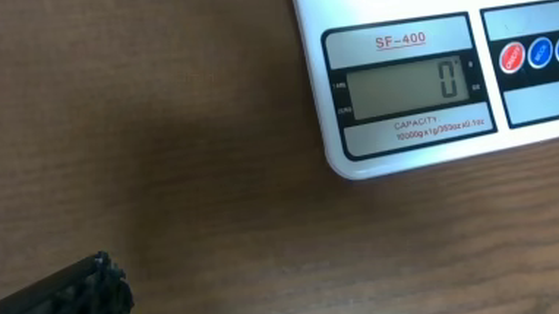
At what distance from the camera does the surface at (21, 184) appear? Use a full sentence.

The surface at (21, 184) sits 0.200 m from the camera.

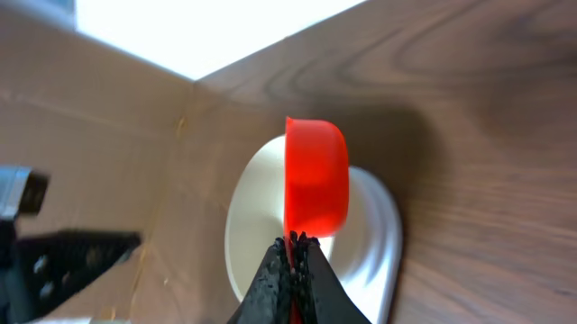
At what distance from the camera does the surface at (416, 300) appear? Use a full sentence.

The surface at (416, 300) sits 0.253 m from the camera.

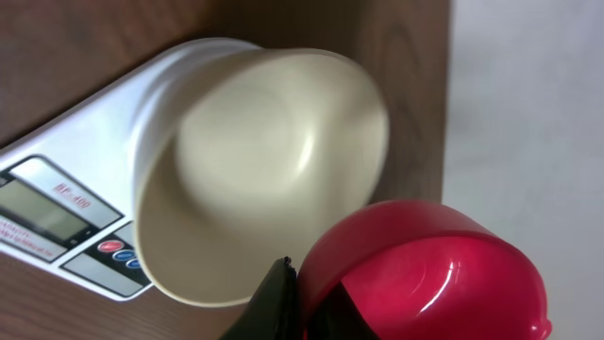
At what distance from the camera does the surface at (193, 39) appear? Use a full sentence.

The surface at (193, 39) sits 0.204 m from the camera.

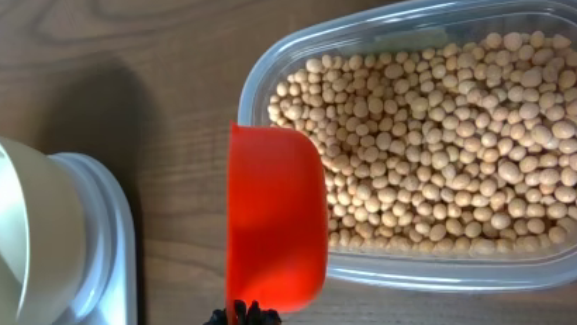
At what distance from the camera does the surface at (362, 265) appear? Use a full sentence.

The surface at (362, 265) sits 0.208 m from the camera.

